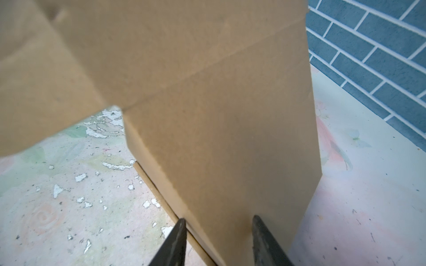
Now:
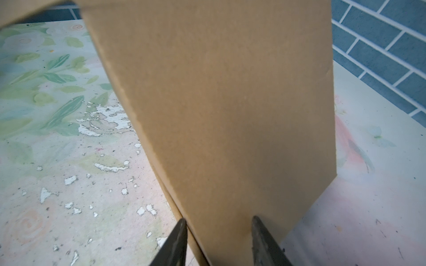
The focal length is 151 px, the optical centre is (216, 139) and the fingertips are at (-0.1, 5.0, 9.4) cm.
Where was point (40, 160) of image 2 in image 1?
[52, 160]
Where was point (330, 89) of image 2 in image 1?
[312, 107]
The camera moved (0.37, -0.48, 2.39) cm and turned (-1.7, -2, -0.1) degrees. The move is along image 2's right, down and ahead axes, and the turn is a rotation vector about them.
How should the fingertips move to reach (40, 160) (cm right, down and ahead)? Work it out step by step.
In image 1: (52, 160)
Lens distortion: small
Corrected for the turn = (52, 160) rotated by (1.7, 2, 0.1) degrees = (64, 155)
Shift in x = 64 - 40 = 24 px
Pixels from centre = 64 - 216 = -152 px
Depth = (focal length * move right - pixels from centre * move ahead) / shift = (151 * 0.37 - (-152) * 2.39) / 24 = (55.87 - (-363.28)) / 24 = 419.15 / 24 = 17.5 cm
Right of the camera: about -20.6 cm
Down from the camera: about 2.3 cm
From the fingertips = (right, down, depth) - fingertips = (-20.6, 2.3, 17.5) - (-0.1, 5.0, 9.4) = (-20.5, -2.7, 8.1) cm
Between the fingers? no
